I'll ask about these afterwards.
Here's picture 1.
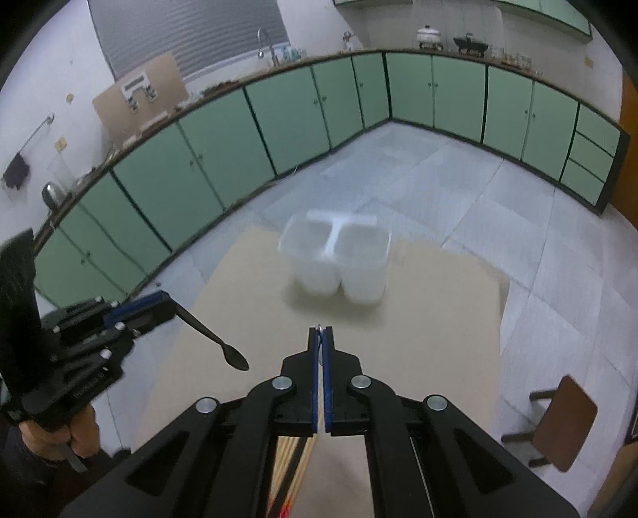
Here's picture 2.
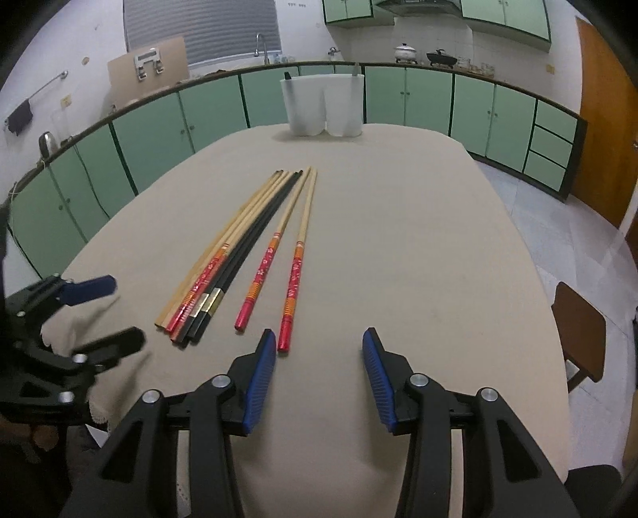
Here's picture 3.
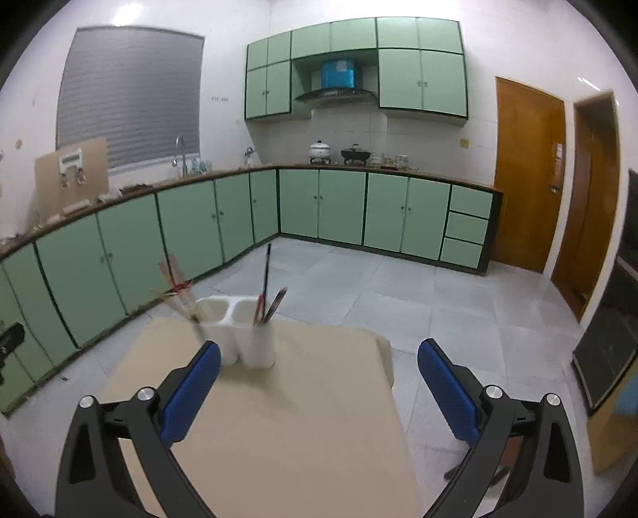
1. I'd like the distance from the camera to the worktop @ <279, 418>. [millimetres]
It's about 345 millimeters away.
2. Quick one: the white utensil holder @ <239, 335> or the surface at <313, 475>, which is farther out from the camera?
The white utensil holder @ <239, 335> is the farther one.
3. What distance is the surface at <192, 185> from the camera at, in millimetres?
1498 millimeters.
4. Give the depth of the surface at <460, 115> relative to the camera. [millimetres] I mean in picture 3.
It's roughly 1478 millimeters from the lens.
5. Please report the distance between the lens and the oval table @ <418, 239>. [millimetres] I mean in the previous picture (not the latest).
192 millimeters from the camera.
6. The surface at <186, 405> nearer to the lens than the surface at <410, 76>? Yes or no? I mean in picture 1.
Yes.
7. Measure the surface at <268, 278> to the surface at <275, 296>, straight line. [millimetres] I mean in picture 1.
Roughly 47 millimeters.
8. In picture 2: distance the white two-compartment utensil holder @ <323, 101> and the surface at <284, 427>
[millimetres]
It comes to 474 millimeters.
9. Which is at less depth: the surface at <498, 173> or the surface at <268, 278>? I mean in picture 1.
That's the surface at <268, 278>.
